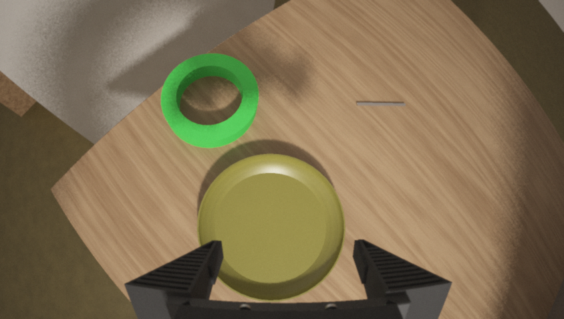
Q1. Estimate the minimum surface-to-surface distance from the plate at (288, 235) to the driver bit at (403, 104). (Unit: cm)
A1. 11.2

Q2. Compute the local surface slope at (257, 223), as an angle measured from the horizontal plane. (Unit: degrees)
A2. 0

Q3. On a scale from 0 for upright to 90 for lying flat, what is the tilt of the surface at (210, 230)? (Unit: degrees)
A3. 56

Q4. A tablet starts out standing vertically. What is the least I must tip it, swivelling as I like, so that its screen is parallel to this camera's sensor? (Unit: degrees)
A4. 73

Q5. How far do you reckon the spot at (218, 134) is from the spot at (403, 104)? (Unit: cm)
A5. 25.0

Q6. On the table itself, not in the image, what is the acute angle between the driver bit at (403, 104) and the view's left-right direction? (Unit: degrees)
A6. 6

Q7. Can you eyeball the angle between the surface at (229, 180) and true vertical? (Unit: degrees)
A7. 53

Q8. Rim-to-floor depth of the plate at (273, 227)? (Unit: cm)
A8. 1.6

